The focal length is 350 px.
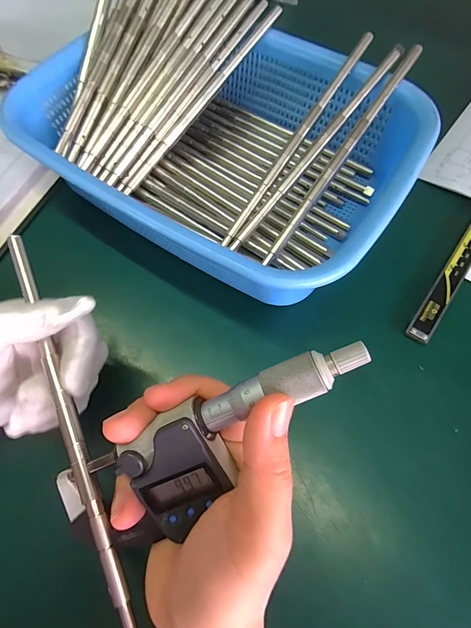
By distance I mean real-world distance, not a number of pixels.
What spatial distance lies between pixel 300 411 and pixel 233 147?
0.245 m

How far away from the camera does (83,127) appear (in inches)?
10.89

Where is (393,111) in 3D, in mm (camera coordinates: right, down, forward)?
(123, -158, 273)

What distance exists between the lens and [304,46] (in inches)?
11.12

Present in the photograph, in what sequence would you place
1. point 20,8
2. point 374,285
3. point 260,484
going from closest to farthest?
point 260,484 < point 374,285 < point 20,8

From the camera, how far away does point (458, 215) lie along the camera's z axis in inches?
11.56

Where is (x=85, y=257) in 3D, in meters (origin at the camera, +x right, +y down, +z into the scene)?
(-0.133, -0.051, 0.310)

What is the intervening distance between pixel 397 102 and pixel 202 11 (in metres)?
0.176

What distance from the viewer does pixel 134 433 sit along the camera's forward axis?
15.7 centimetres

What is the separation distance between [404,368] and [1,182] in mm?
370

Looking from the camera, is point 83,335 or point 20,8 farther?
point 20,8

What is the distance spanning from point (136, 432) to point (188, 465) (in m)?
0.028

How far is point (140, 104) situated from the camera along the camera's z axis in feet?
0.927

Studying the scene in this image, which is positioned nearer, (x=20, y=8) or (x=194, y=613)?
(x=194, y=613)

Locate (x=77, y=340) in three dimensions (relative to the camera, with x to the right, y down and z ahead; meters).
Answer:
(-0.082, 0.014, 0.181)

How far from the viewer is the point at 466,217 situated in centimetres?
29.3

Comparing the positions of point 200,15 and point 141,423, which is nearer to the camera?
point 141,423

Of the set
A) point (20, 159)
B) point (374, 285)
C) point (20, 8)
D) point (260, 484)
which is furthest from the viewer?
point (20, 8)

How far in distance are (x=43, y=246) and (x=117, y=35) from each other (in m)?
0.183

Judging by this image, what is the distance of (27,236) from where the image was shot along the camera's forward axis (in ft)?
1.009

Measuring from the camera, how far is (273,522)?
0.412 feet

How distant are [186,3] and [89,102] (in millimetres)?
116

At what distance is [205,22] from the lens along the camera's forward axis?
0.287 metres
